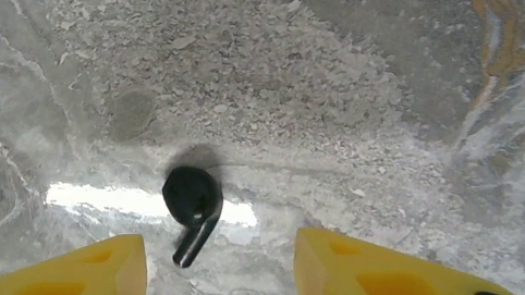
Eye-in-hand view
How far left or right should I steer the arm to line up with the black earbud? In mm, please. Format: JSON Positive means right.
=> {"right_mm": -7}
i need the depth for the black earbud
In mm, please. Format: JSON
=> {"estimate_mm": 115}
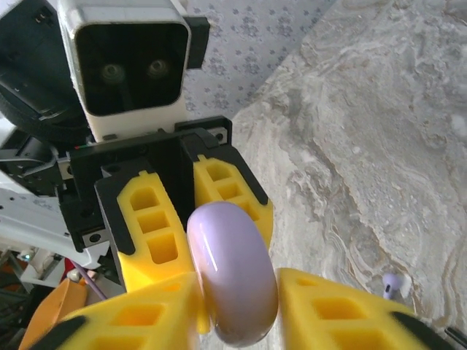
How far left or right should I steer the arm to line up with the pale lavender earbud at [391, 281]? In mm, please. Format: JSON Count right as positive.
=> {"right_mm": 149}
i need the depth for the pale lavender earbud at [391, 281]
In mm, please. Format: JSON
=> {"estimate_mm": 268}
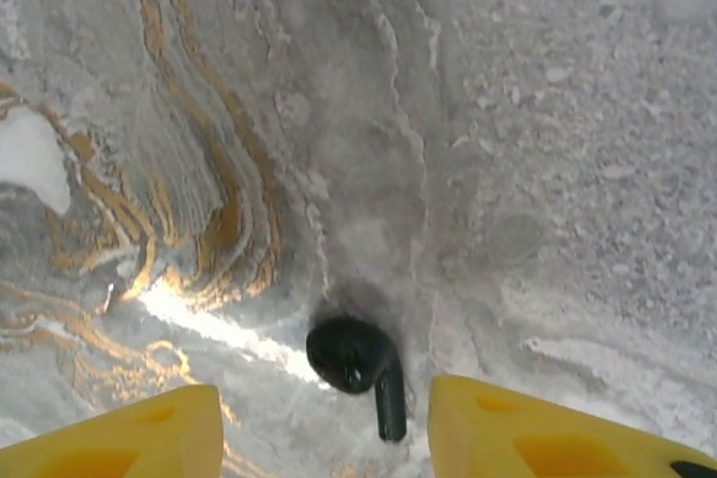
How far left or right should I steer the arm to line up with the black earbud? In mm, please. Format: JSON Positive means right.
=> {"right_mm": 5}
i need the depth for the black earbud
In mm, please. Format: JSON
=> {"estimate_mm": 114}
